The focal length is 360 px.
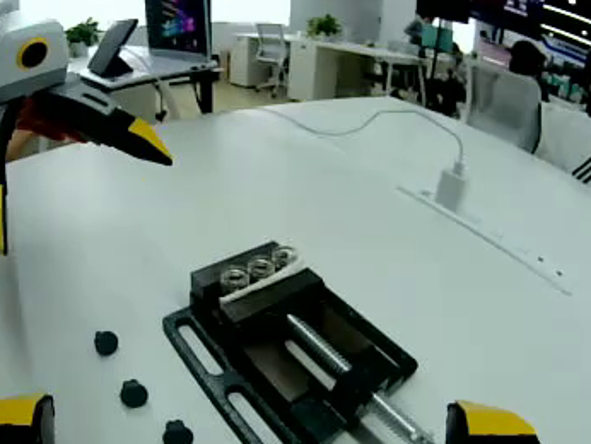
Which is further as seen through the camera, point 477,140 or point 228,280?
point 477,140

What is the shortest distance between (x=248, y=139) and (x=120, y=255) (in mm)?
368

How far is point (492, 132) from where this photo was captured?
1802 millimetres

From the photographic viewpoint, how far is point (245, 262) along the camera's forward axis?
10.86 inches

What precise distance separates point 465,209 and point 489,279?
162 millimetres

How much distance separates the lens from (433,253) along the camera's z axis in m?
0.39

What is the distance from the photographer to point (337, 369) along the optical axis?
0.21 metres

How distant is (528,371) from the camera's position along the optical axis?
0.25 meters

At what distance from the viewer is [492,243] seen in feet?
1.40

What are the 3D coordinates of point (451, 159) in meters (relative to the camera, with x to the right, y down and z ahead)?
(0.317, -0.125, 0.678)

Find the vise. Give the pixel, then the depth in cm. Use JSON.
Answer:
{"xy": [241, 397], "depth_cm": 21.9}

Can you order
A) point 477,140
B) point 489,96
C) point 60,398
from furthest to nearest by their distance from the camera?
point 489,96, point 477,140, point 60,398

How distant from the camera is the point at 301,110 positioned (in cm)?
84.9

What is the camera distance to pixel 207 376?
22.4 cm

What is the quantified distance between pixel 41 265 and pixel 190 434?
239 millimetres

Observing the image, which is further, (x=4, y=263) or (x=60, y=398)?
(x=4, y=263)

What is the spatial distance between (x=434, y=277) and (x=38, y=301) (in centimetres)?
38.4

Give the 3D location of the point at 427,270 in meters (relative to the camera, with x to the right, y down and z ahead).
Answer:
(0.141, 0.050, 0.364)
